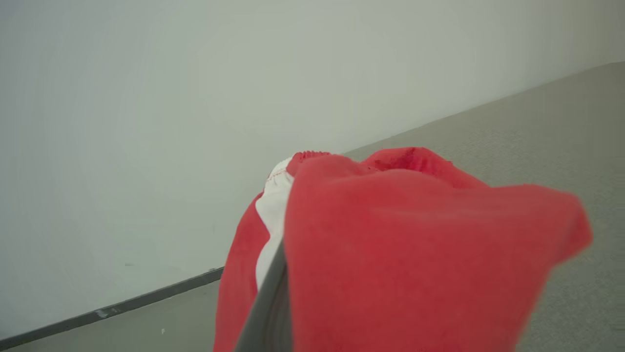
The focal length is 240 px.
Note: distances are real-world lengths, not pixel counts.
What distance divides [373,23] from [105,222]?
0.752 m

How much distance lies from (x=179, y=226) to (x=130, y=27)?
451 mm

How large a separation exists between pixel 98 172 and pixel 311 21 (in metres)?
0.537

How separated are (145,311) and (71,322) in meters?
0.259

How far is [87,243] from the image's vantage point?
0.585 meters

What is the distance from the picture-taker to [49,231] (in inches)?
21.41

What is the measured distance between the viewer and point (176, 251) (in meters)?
0.663

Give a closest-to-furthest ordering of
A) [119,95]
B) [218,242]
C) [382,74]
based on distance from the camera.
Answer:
[119,95]
[382,74]
[218,242]

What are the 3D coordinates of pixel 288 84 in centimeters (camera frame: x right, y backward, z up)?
(-5.0, -49.5, 18.4)

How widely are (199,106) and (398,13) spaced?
0.435 metres

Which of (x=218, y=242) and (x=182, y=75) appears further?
(x=218, y=242)

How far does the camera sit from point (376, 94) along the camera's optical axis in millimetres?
548

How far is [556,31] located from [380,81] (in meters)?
0.482

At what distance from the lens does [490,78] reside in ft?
1.943

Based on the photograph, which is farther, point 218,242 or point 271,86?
point 218,242

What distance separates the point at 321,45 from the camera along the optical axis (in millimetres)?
470

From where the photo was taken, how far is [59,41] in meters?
0.371

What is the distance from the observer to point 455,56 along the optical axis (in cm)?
54.2

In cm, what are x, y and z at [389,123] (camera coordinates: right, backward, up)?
(18.9, -59.6, 12.5)

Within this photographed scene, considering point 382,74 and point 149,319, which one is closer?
point 382,74

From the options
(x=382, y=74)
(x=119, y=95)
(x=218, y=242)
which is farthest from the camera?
(x=218, y=242)

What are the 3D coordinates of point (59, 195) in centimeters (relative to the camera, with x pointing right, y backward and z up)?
(-56.0, -50.7, -4.7)

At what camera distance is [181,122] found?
19.19 inches
